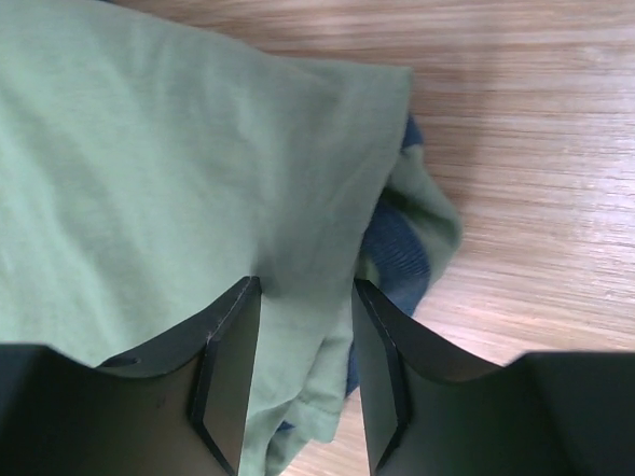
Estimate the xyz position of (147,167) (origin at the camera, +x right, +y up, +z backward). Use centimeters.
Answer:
(-6.0, 2.5, -14.8)

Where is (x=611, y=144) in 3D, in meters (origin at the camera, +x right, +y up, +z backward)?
(0.082, 0.026, -0.118)

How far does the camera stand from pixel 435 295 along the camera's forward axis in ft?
0.536

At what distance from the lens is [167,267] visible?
0.167m

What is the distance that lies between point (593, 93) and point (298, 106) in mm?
81

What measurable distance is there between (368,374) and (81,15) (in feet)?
0.458

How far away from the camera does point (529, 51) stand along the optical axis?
0.115 metres

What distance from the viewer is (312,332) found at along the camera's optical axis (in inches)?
6.37

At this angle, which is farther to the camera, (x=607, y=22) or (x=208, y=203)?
(x=208, y=203)

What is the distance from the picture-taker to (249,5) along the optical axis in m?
0.140

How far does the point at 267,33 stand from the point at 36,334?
183 millimetres

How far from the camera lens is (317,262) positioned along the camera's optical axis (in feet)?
0.472

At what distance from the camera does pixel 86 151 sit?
15.4 centimetres

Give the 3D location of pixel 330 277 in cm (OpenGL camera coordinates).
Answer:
(0.4, -1.4, -14.6)

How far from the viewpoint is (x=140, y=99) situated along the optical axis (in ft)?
0.447

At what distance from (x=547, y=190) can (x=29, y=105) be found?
17.9 centimetres

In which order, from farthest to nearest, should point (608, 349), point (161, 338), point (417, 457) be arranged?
point (608, 349)
point (161, 338)
point (417, 457)

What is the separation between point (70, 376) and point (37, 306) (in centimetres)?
19.7

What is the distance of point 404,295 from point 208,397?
8.3 centimetres

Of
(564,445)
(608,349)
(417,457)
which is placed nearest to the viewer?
(564,445)

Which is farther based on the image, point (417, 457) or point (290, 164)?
point (290, 164)

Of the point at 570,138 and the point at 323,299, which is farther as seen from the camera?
the point at 323,299

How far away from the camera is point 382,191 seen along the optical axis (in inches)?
5.43
